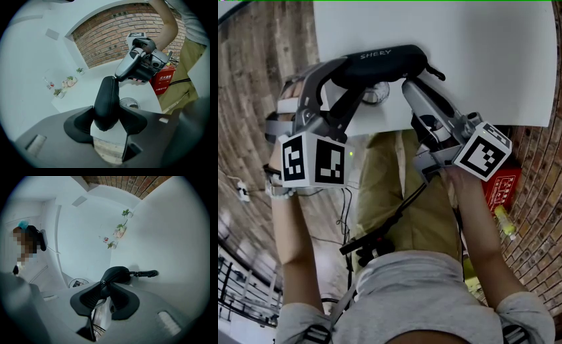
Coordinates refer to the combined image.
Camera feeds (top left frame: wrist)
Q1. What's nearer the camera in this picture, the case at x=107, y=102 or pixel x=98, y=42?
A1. The case at x=107, y=102 is the nearer one.

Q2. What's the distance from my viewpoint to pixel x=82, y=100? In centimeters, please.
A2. I'd estimate 21.9 centimeters.

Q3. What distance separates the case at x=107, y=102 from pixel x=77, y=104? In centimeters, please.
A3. Approximately 18.2 centimeters.

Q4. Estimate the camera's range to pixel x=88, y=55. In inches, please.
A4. It's about 29.0 inches away.

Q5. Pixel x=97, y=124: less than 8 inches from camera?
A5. Yes

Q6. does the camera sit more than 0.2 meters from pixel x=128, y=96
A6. No

